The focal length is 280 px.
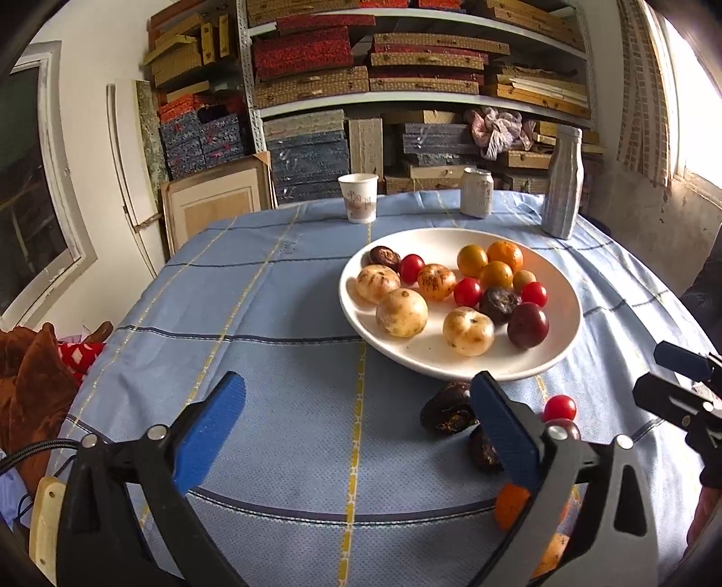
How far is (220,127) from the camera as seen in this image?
1126 millimetres

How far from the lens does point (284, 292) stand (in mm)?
339

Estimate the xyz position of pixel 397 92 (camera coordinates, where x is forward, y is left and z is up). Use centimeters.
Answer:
(100.5, -18.7, 93.8)

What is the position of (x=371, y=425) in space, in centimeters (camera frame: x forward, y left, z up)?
(18.9, -1.0, -9.4)

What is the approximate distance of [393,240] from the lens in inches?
13.81

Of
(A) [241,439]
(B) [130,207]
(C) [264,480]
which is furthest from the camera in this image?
(B) [130,207]

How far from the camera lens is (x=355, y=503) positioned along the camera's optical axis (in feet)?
0.465

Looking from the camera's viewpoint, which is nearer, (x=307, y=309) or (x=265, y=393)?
(x=265, y=393)

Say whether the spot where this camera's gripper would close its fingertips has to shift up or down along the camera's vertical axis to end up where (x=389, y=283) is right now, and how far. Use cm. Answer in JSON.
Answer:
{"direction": "up", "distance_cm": 4.8}

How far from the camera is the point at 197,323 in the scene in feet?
0.989

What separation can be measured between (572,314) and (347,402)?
0.745 ft

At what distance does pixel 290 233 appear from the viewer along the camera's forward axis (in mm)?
494

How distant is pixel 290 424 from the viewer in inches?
7.65

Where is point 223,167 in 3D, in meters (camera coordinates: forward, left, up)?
(1.155, 0.664, 0.645)

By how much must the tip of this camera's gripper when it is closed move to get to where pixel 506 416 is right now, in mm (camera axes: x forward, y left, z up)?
(-53, -51, -5)

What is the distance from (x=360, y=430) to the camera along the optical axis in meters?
0.187

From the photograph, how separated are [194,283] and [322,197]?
108.9cm

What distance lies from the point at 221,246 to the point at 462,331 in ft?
1.510

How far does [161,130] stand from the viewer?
107.0 cm

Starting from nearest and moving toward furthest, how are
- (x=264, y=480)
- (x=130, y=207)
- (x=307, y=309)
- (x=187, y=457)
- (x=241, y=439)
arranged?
1. (x=187, y=457)
2. (x=264, y=480)
3. (x=241, y=439)
4. (x=307, y=309)
5. (x=130, y=207)

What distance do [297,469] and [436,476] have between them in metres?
0.095

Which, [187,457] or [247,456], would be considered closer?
[187,457]

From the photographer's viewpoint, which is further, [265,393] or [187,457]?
[265,393]

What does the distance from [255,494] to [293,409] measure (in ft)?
0.255

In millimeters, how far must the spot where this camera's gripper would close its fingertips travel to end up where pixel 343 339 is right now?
135

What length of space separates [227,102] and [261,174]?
59.8cm

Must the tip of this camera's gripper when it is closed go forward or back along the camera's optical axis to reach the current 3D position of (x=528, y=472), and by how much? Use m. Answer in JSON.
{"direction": "back", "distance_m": 0.073}
